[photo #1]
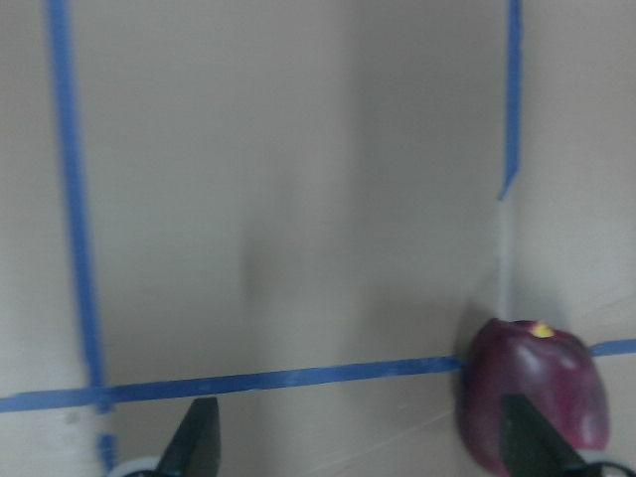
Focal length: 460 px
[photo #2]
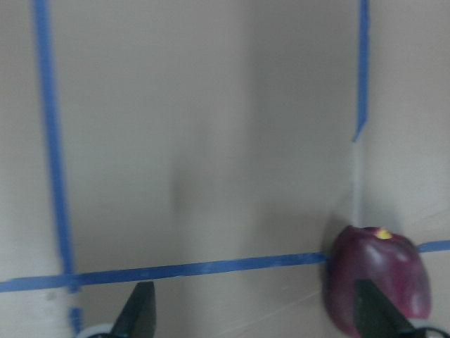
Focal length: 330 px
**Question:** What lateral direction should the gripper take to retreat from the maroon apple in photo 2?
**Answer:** left

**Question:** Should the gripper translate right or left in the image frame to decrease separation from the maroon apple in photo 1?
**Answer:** right

